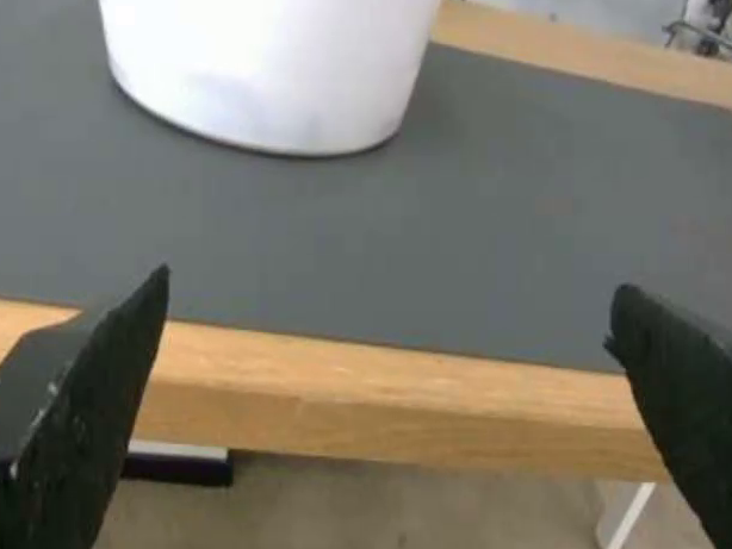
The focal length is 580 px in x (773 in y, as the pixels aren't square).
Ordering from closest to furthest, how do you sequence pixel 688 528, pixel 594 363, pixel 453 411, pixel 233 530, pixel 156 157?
pixel 453 411 → pixel 594 363 → pixel 156 157 → pixel 233 530 → pixel 688 528

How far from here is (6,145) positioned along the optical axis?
272mm

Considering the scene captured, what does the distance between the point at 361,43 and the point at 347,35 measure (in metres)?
0.010

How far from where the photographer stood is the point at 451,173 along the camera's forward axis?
366mm

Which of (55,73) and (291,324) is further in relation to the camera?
(55,73)

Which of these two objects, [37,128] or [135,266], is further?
[37,128]

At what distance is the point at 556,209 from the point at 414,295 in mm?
144

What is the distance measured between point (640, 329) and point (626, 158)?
1.219 ft

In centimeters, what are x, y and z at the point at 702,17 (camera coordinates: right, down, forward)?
(121.3, -69.5, 215.1)

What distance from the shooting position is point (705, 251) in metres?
0.365

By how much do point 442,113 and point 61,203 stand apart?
0.275 meters

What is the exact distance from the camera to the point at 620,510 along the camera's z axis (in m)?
1.272

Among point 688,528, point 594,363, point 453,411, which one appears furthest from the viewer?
point 688,528

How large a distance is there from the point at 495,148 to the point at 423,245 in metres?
0.144

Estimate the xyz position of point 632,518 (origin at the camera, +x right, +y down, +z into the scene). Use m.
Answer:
(0.579, 0.399, 1.261)

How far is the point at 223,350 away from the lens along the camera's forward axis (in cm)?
21.1

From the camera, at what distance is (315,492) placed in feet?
3.935

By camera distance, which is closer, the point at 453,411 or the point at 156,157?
the point at 453,411

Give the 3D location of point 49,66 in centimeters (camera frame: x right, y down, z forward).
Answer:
(-19.1, -9.4, 34.5)

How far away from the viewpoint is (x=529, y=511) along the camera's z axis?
130.1 centimetres

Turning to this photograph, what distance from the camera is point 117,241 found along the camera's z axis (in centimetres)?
24.0

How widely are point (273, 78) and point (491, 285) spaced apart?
0.445 feet

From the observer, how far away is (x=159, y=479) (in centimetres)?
112.9
